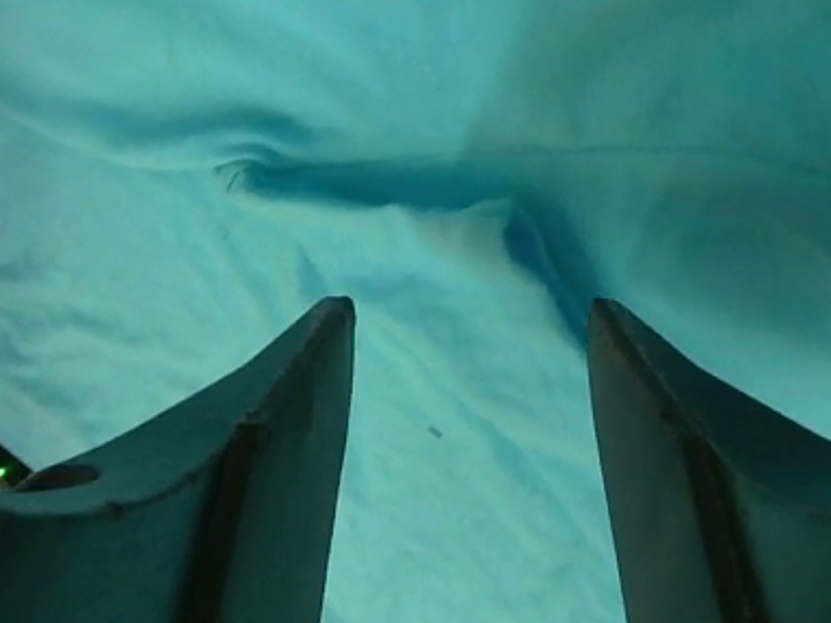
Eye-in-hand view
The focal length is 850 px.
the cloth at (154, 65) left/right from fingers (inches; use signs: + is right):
-3.3
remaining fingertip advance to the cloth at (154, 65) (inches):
3.7
